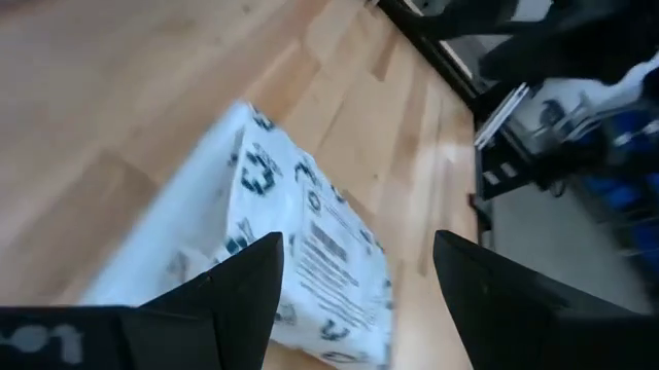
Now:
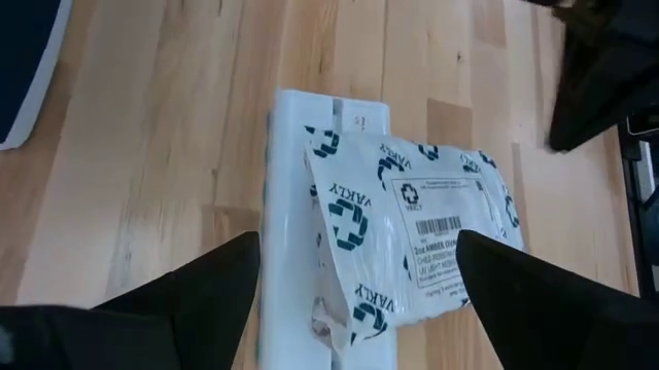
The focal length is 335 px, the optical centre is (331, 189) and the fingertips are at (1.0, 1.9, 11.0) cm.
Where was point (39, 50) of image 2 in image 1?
out of view
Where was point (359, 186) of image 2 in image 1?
[277, 161]
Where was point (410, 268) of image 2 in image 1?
[295, 248]
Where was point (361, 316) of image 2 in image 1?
[234, 248]
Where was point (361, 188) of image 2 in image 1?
[279, 163]
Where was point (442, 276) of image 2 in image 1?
[318, 282]
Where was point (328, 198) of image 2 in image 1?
[249, 148]
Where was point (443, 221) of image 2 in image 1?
[334, 244]
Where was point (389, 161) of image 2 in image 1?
[306, 169]
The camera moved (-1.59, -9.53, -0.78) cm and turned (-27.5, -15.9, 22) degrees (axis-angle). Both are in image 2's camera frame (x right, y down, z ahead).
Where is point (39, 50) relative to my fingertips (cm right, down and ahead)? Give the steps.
Same point in image 1: out of view, so can't triangulate
Estimated depth ~ 19.7 cm
Right of the camera ~ -17.4 cm
Down from the camera ~ -8.3 cm
From the fingertips = (right, down, depth) - fingertips = (-17.4, -8.3, 19.7) - (1.0, 1.9, 11.0) = (-18.4, -10.2, 8.7) cm
Would closing now pinch that exact spot? no
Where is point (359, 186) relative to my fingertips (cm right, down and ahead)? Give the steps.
Same point in image 1: (277, 161)
Lens distortion: small
Without the rotation = (277, 161) rotated by (27.5, 15.9, -22) degrees = (327, -9)
Shift in y = -9 - 186 = -195 px
Pixels from centre = -9 - 189 = -198 px
Depth = (focal length * move down - pixels from centre * move ahead) / shift = (335 * (-9.53) - (-198) * (-0.78)) / (-195) = (-3192.55 - 154.44) / (-195) = -3346.99 / (-195) = 17.2 cm
Right of the camera = (x - centre x) * depth / focal length = (359 - 331) * 17.2 / 335 = 1.4 cm
Down from the camera = (y - centre y) * depth / focal length = (186 - 189) * 17.2 / 335 = -0.2 cm
From the fingertips = (right, down, depth) - fingertips = (1.4, -0.2, 17.2) - (1.0, 1.9, 11.0) = (0.4, -2.1, 6.2) cm
Would closing now pinch that exact spot? no
